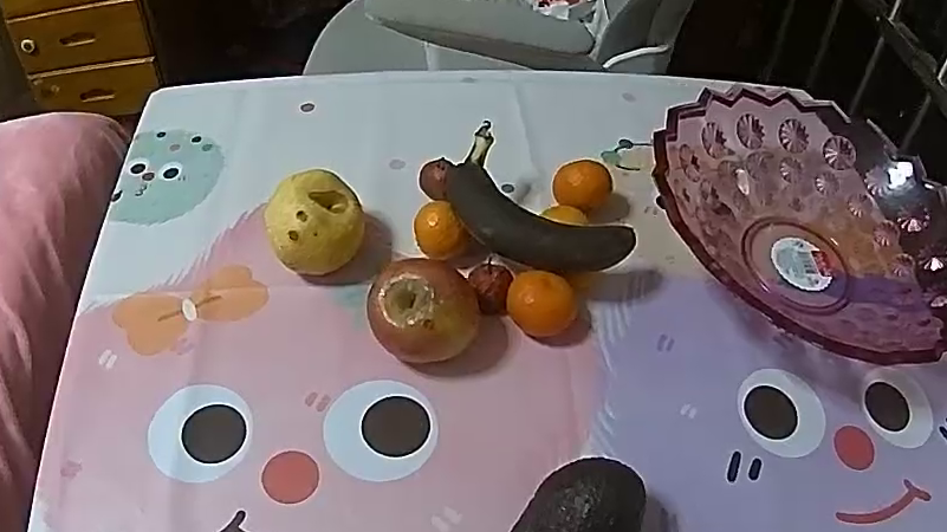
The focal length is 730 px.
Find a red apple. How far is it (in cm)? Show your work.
Location: (421, 309)
Edge pixels: (367, 311), (480, 311)
Size in pixels = 480 − 367 = 113 px
Actual size ≈ 6.8 cm
Distance from the camera = focal length × actual size ÷ size in pixels = 730 × 6.8 ÷ 113 = 43.9 cm
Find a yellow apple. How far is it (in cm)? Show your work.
Location: (317, 221)
Edge pixels: (277, 186), (351, 261)
Size in pixels = √((351 − 277)² + (261 − 186)²) = 105 px
Actual size ≈ 7.1 cm
Distance from the camera = focal length × actual size ÷ size in pixels = 730 × 7.1 ÷ 105 = 49.4 cm
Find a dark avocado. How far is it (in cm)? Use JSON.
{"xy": [573, 523], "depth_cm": 34.9}
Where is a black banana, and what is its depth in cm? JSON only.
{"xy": [537, 234], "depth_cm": 44.6}
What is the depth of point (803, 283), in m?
0.487
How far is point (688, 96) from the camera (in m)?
0.621
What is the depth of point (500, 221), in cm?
45.3
